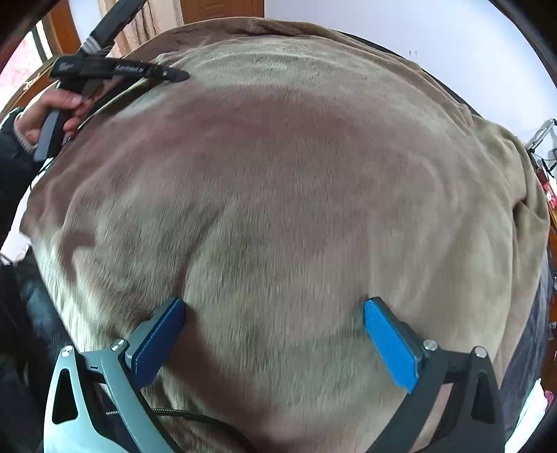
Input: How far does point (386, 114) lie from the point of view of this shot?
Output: 6.6 in
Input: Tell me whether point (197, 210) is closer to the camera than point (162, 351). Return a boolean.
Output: false
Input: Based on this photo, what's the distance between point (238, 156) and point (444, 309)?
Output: 6.9 in
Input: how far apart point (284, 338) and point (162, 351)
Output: 2.4 in
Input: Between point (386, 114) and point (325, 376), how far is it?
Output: 9.0 in
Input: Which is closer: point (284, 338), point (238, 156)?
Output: point (284, 338)
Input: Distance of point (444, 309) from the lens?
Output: 4.1 in
